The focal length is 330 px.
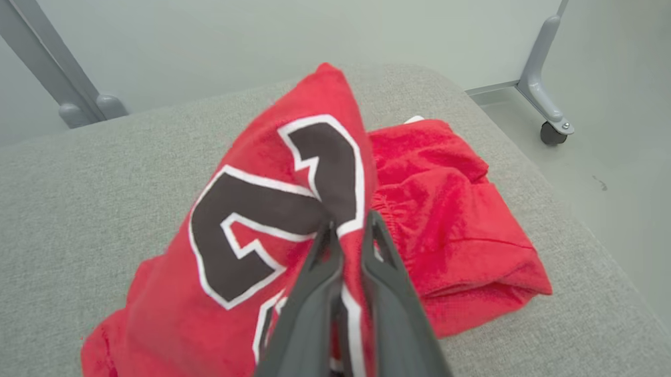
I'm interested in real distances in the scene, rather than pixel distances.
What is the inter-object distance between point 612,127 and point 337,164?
41.81 inches

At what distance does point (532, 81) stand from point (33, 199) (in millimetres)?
985

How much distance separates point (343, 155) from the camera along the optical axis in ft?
0.323

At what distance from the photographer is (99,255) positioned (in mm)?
242

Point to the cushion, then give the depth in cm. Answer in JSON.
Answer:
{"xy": [12, 222], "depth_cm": 26.5}

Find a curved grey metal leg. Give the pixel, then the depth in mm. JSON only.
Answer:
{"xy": [540, 55], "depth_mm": 790}

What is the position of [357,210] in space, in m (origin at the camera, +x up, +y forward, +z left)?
(-0.006, 0.092, -0.006)

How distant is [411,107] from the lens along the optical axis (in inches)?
14.11

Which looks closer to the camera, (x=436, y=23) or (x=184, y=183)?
(x=184, y=183)

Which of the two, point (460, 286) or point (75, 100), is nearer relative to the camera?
point (460, 286)

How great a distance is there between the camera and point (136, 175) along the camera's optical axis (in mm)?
294

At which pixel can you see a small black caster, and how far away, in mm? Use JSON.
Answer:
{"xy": [552, 133], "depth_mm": 819}

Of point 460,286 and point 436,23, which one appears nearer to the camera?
point 460,286

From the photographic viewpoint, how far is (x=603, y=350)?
0.646 ft

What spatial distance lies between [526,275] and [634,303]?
0.092m

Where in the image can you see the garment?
(179, 328)

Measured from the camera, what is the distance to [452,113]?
35.5 cm

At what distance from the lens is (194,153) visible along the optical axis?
0.311m

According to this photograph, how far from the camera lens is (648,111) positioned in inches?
34.18

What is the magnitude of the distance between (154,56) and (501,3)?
684 mm

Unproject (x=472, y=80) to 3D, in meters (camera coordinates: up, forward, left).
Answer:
(0.266, 0.806, -0.336)
